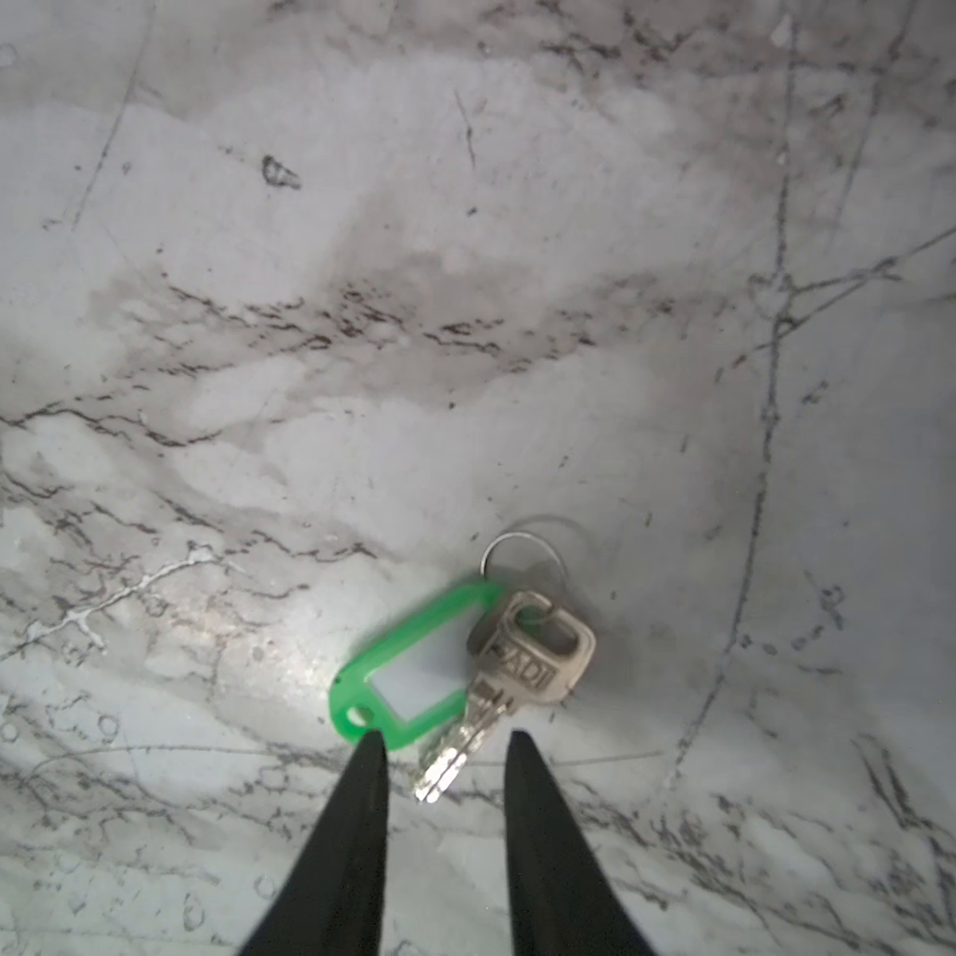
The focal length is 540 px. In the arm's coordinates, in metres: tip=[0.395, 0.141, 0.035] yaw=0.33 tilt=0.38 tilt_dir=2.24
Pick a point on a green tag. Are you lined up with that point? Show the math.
Green tag: pixel (400, 688)
Where the gripper would land: (454, 698)
Error right in the image ≈ -0.012 m
Error up in the image ≈ 0.002 m
Image right, in the arm's axes = (cos(yaw), sin(yaw)) = (cos(0.33), sin(0.33)) = (0.946, 0.324)
Image up, in the arm's axes = (-sin(yaw), cos(yaw)) = (-0.324, 0.946)
Move = error right × image right + error up × image up = -0.012 × (0.946, 0.324) + 0.002 × (-0.324, 0.946) = (-0.012, -0.002) m
Target = tip + move = (0.395, 0.141) + (-0.012, -0.002) = (0.383, 0.139) m
Distance to move = √((-0.012)² + (-0.002)²) = 0.012 m
Lined up (within 0.02 m)? 0.012 < 0.02, so yes
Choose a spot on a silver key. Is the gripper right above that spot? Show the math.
Silver key: pixel (527, 671)
Where the gripper would land: (454, 698)
Error right in the image ≈ 0.015 m
Error up in the image ≈ 0.007 m
Image right, in the arm's axes = (cos(yaw), sin(yaw)) = (cos(0.33), sin(0.33)) = (0.946, 0.324)
Image up, in the arm's axes = (-sin(yaw), cos(yaw)) = (-0.324, 0.946)
Move = error right × image right + error up × image up = 0.015 × (0.946, 0.324) + 0.007 × (-0.324, 0.946) = (0.012, 0.011) m
Target = tip + move = (0.395, 0.141) + (0.012, 0.011) = (0.407, 0.152) m
Distance to move = √(0.012² + 0.011²) = 0.016 m
Lined up (within 0.02 m)? 0.016 < 0.02, so yes
